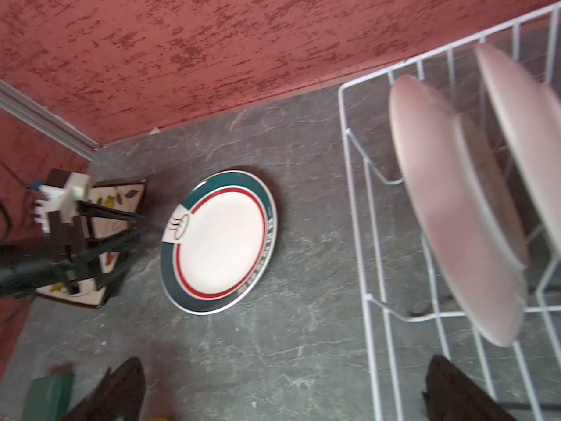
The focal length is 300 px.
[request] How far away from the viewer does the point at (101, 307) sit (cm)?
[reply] 47.1 cm.
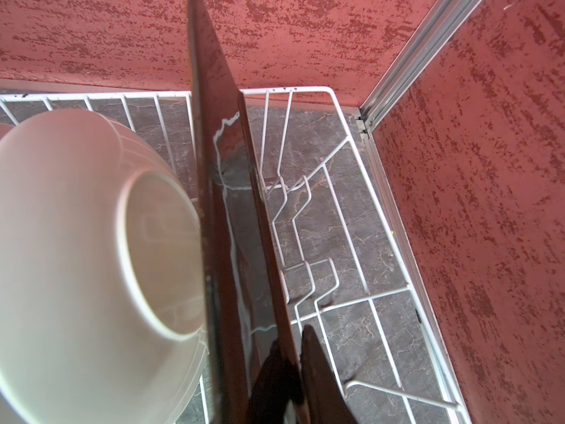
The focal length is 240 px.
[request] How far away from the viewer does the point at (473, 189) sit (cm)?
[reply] 31.4 cm.
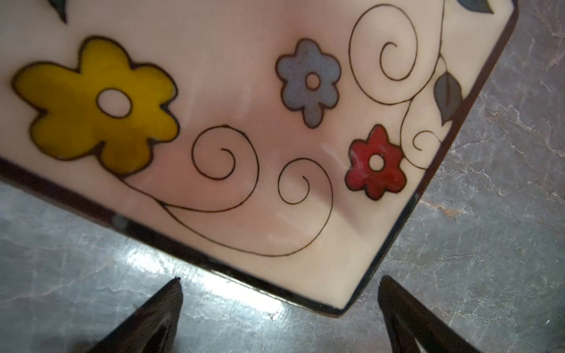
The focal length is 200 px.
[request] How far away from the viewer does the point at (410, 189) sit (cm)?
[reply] 12.2 cm.
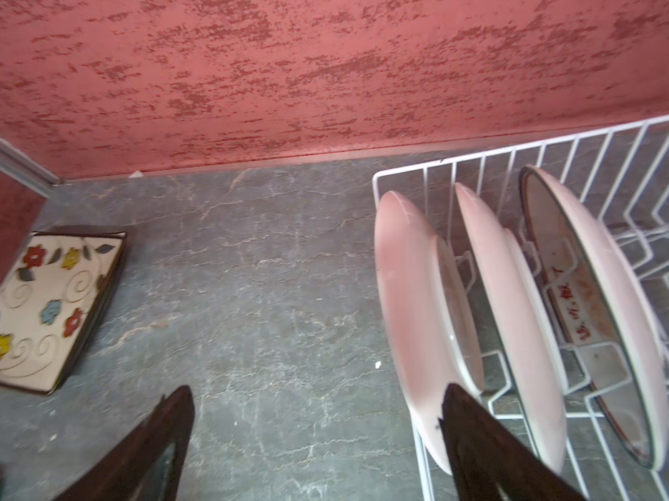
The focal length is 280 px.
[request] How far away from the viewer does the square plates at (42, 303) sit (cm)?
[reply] 39.8 cm.
